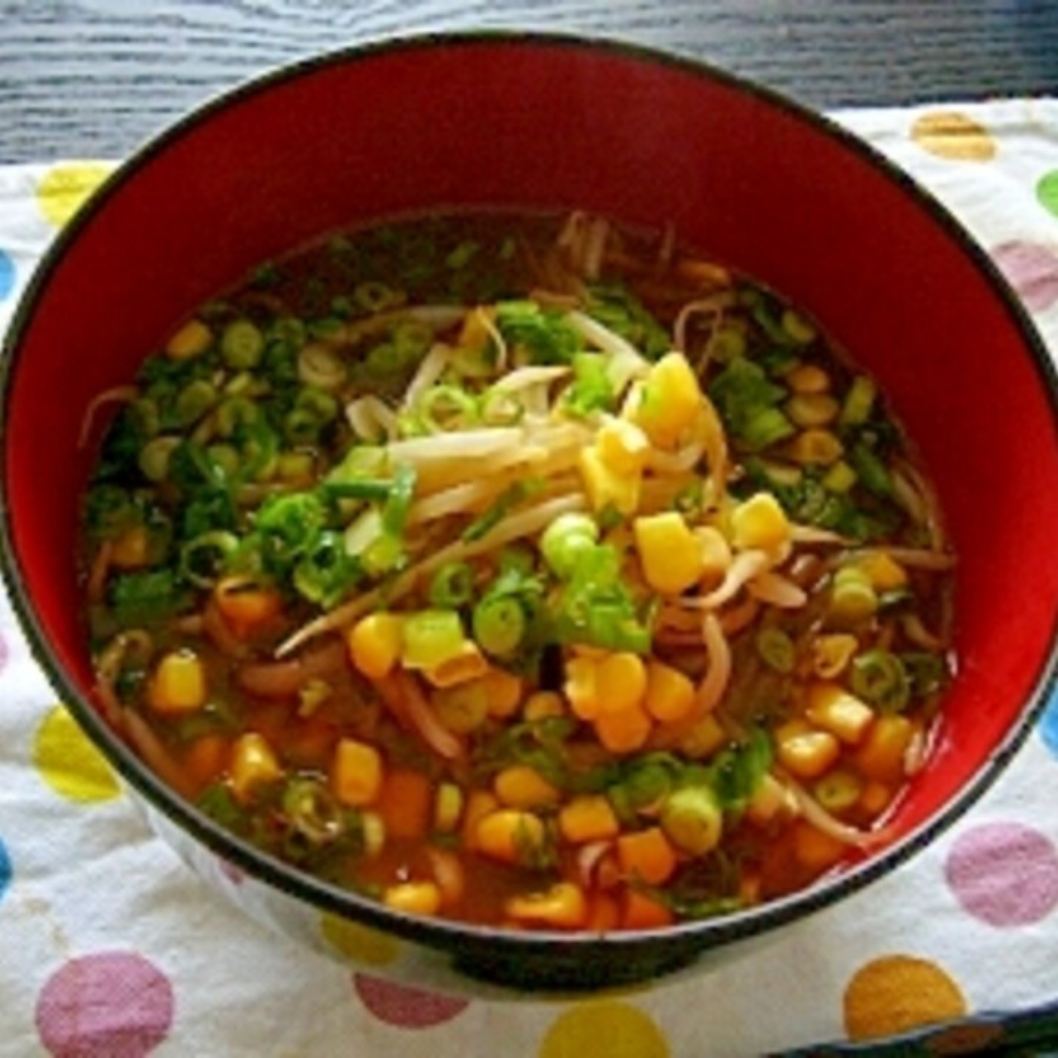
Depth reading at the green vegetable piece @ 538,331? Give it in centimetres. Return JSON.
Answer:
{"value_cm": 45.0}
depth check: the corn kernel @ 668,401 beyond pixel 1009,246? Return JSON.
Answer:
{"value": false}
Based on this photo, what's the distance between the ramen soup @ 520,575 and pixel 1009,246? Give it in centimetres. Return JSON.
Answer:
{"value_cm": 12.3}
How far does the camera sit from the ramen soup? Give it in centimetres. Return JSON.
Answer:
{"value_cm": 42.3}
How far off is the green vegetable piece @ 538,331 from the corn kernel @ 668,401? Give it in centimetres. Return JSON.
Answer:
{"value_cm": 2.6}
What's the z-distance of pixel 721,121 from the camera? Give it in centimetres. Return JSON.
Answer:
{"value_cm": 46.1}
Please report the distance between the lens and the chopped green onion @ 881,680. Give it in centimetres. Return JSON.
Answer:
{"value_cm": 43.6}
